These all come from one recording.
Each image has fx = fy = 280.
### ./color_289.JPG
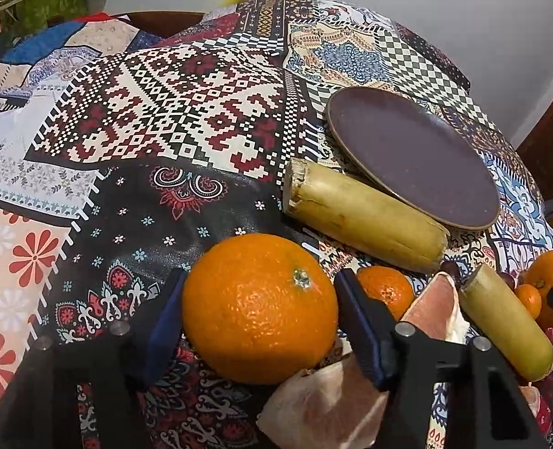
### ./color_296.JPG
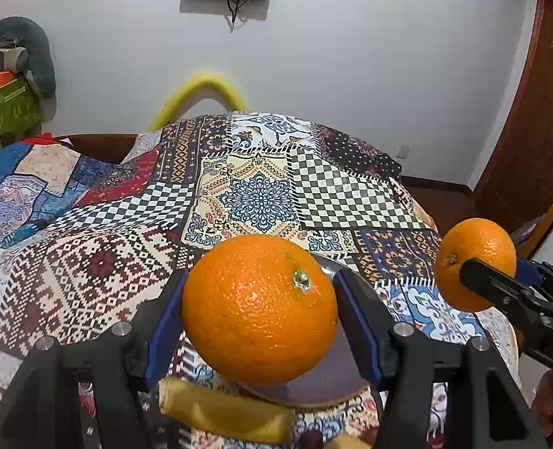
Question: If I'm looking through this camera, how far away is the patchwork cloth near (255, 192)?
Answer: 47.1 cm

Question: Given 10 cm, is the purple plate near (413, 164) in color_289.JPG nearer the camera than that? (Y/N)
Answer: N

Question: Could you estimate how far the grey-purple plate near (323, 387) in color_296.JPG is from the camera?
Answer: 21.5 cm

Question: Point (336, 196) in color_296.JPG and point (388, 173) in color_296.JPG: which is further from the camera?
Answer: Point (388, 173) in color_296.JPG

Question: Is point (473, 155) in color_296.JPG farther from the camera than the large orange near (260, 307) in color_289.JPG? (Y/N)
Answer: Y

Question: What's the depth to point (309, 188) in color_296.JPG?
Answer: 49.3 cm

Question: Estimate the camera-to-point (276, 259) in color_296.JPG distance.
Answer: 9.7 cm

